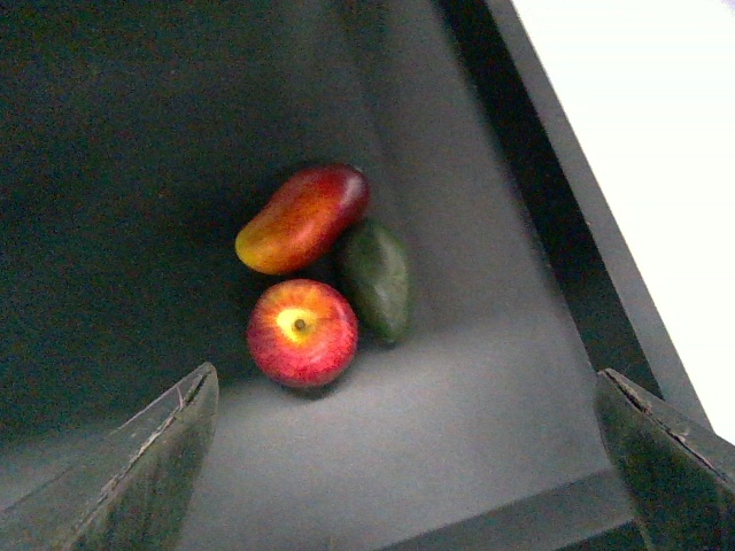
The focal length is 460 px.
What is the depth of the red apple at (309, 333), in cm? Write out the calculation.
Physical size: about 7.1 cm
Edge pixels: (247, 333), (357, 333)
Size in pixels = 357 - 247 = 110 px
Distance from the camera = focal length * physical size / size in pixels = 460 * 7.1 / 110 = 29.7 cm
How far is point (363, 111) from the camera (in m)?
0.417
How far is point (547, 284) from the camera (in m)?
0.380
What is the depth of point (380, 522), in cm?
30.5
